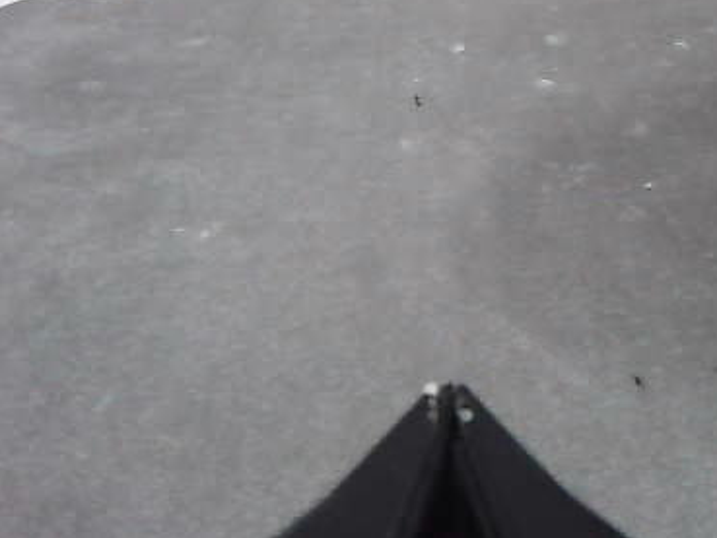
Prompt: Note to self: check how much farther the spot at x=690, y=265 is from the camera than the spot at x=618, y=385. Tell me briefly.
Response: 4.9 centimeters more distance.

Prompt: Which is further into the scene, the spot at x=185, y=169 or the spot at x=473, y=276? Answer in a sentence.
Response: That would be the spot at x=185, y=169.

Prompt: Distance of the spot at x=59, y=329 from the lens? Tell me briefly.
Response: Estimated at 36.6 centimeters.

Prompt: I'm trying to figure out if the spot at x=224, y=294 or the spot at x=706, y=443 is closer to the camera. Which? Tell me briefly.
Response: The spot at x=706, y=443, I think.

